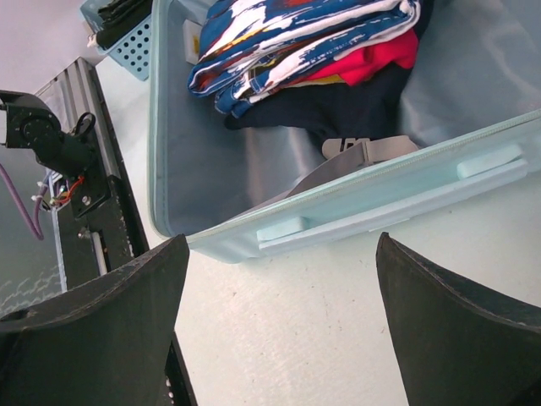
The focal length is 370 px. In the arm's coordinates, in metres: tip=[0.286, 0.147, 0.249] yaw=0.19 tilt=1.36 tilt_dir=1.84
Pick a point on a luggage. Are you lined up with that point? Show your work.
Luggage: pixel (516, 93)
Where the gripper would land, going straight down: (376, 321)
Gap right in the picture ≈ 0.167 m
Gap up in the picture ≈ 0.206 m
Picture right, in the arm's axes = (cos(yaw), sin(yaw)) = (cos(0.19), sin(0.19)) = (0.982, 0.189)
Picture up, in the arm's axes = (-sin(yaw), cos(yaw)) = (-0.189, 0.982)
Move = gap right · picture right + gap up · picture up = 0.167 · (0.982, 0.189) + 0.206 · (-0.189, 0.982) = (0.125, 0.234) m
Target = tip + move = (0.286, 0.147) + (0.125, 0.234) = (0.411, 0.381) m
Length of the move = √(0.125² + 0.234²) = 0.265 m
Lined up (within 0.02 m)? 0.265 ≥ 0.02, so no
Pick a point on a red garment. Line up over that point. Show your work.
Red garment: pixel (357, 67)
Where the gripper would land, going straight down: (376, 321)
Gap right in the picture ≈ 0.021 m, ignoring height (the point only appears left of the landing spot because of the viewpoint)
Gap up in the picture ≈ 0.246 m
Picture right, in the arm's axes = (cos(yaw), sin(yaw)) = (cos(0.19), sin(0.19)) = (0.982, 0.189)
Picture up, in the arm's axes = (-sin(yaw), cos(yaw)) = (-0.189, 0.982)
Move = gap right · picture right + gap up · picture up = 0.021 · (0.982, 0.189) + 0.246 · (-0.189, 0.982) = (-0.026, 0.246) m
Target = tip + move = (0.286, 0.147) + (-0.026, 0.246) = (0.260, 0.393) m
Length of the move = √((-0.026)² + 0.246²) = 0.247 m
Lined up before the move (within 0.02 m)? 0.247 ≥ 0.02, so no
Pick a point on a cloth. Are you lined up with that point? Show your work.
Cloth: pixel (267, 40)
Where the gripper would land, going straight down: (376, 321)
Gap right in the picture ≈ -0.064 m
Gap up in the picture ≈ 0.277 m
Picture right, in the arm's axes = (cos(yaw), sin(yaw)) = (cos(0.19), sin(0.19)) = (0.982, 0.189)
Picture up, in the arm's axes = (-sin(yaw), cos(yaw)) = (-0.189, 0.982)
Move = gap right · picture right + gap up · picture up = -0.064 · (0.982, 0.189) + 0.277 · (-0.189, 0.982) = (-0.115, 0.260) m
Target = tip + move = (0.286, 0.147) + (-0.115, 0.260) = (0.171, 0.407) m
Length of the move = √((-0.115)² + 0.260²) = 0.284 m
Lined up (within 0.02 m)? 0.284 ≥ 0.02, so no
